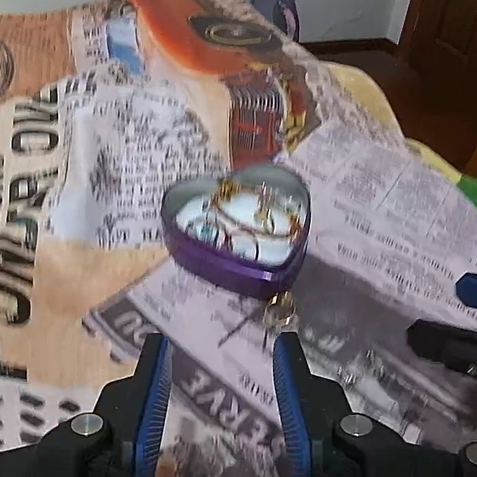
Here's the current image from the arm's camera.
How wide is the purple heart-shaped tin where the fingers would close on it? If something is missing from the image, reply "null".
about 9.2 centimetres

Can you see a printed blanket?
yes

